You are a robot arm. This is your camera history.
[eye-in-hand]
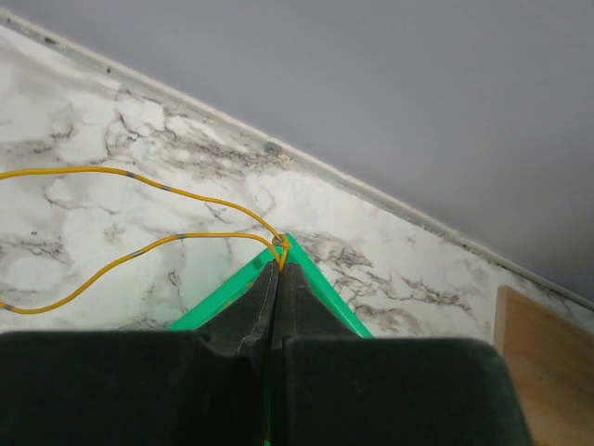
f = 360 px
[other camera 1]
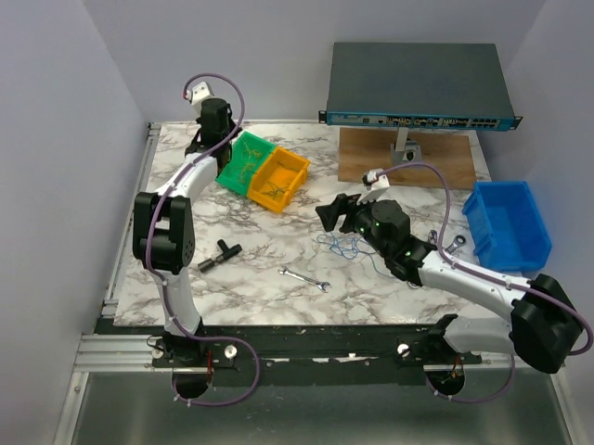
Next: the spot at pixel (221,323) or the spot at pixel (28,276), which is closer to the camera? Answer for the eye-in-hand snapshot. spot at pixel (221,323)
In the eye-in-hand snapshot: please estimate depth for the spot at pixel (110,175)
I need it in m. 0.311
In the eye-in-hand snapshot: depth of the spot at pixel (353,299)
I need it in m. 0.370
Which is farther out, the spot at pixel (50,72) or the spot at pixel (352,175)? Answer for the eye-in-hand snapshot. spot at pixel (352,175)
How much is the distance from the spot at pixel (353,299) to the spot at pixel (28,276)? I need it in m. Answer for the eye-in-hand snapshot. 0.279
